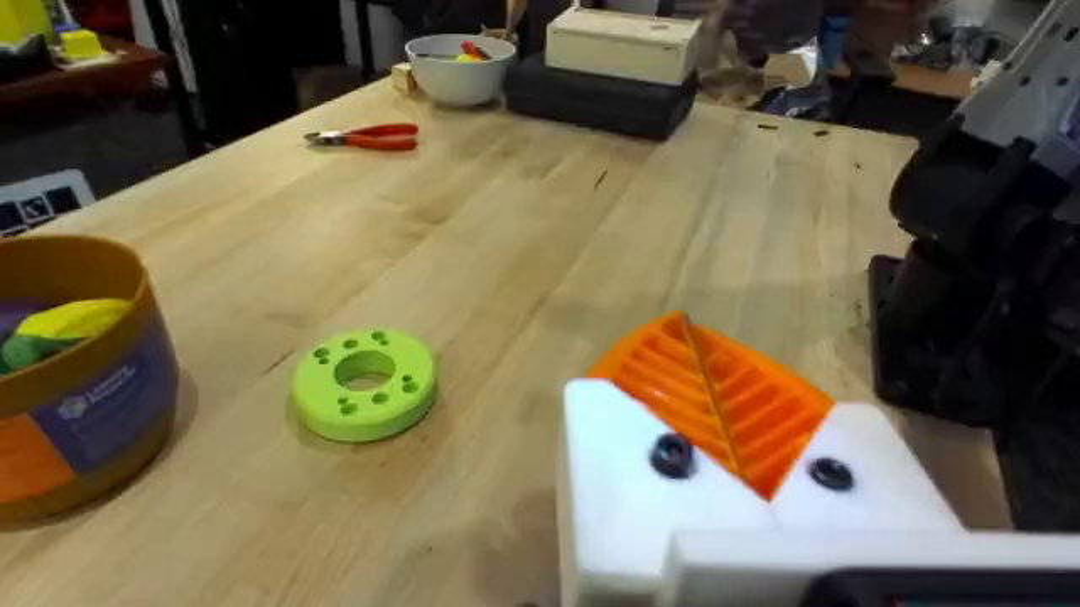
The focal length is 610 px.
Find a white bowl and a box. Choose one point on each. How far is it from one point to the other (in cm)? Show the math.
White bowl: at (459, 69), depth ≈ 79.1 cm
Box: at (625, 42), depth ≈ 77.0 cm
Difference across the image ≈ 21.1 cm
Depth difference = 79.1 − 77.0 = 2.1 cm
Straight-line distance = √(difference across the image² + depth difference²) = √(21.1² + 2.1²) = 21.2 cm
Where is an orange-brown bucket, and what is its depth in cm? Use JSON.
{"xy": [68, 405], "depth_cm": 28.1}
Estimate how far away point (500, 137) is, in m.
0.77
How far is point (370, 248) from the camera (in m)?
0.54
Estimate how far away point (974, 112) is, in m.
0.35
